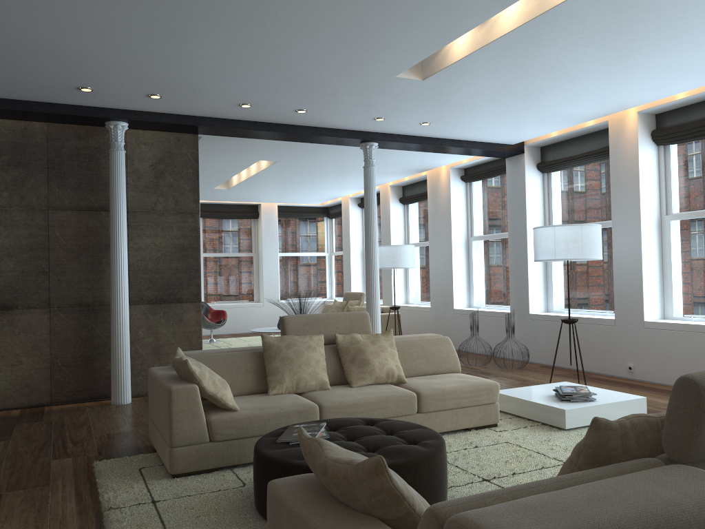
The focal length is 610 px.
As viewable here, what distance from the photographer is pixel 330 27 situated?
430 cm

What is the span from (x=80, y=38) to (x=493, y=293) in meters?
7.02

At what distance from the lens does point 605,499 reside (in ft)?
4.79

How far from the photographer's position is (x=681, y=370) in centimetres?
636

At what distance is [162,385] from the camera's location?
3.98m

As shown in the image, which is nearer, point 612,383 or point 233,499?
point 233,499

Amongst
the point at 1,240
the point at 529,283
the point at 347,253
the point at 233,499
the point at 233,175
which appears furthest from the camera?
the point at 347,253

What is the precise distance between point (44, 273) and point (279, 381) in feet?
10.6

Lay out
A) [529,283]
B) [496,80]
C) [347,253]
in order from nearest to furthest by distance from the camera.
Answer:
[496,80]
[529,283]
[347,253]

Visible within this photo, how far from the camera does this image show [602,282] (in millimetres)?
7682

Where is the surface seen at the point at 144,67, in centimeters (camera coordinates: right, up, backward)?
(-170, 161, -501)

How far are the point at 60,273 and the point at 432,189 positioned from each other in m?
6.26

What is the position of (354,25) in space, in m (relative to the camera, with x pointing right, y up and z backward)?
(0.02, 1.67, -4.26)

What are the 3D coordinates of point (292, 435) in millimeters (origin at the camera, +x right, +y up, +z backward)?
(-332, -943, -3367)

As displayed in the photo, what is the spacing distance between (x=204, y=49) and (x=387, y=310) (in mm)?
6803

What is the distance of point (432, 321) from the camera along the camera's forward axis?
1061cm

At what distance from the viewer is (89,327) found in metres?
6.39

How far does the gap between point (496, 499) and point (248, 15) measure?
11.6ft

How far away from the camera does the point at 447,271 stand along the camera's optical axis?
10.2 m

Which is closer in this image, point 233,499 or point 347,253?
point 233,499

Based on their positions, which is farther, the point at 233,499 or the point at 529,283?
the point at 529,283

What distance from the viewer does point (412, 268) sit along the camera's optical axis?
11.8 meters

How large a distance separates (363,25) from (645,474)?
3520 mm
